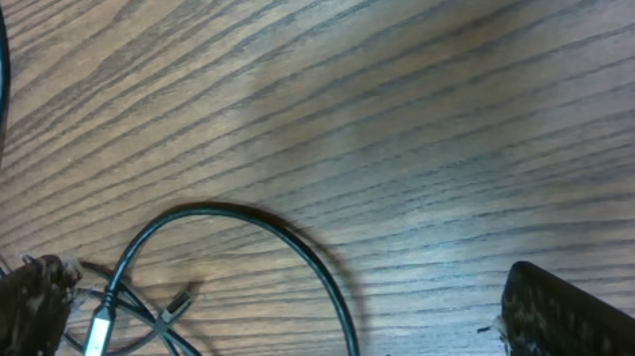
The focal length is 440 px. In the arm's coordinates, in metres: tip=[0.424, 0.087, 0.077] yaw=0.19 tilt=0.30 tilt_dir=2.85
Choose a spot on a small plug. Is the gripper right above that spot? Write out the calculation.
Small plug: pixel (102, 320)
Where the gripper would land: (349, 151)
Offset right in the image ≈ -0.121 m
Offset up in the image ≈ -0.101 m
Image right, in the arm's axes = (cos(yaw), sin(yaw)) = (cos(0.19), sin(0.19)) = (0.982, 0.189)
Image up, in the arm's axes = (-sin(yaw), cos(yaw)) = (-0.189, 0.982)
Move = offset right × image right + offset up × image up = -0.121 × (0.982, 0.189) + (-0.101) × (-0.189, 0.982) = (-0.100, -0.122) m
Target = tip + move = (0.424, 0.087) + (-0.100, -0.122) = (0.324, -0.035) m
Distance to move = √((-0.100)² + (-0.122)²) = 0.158 m
Lined up (within 0.02 m)? 0.158 ≥ 0.02, so no
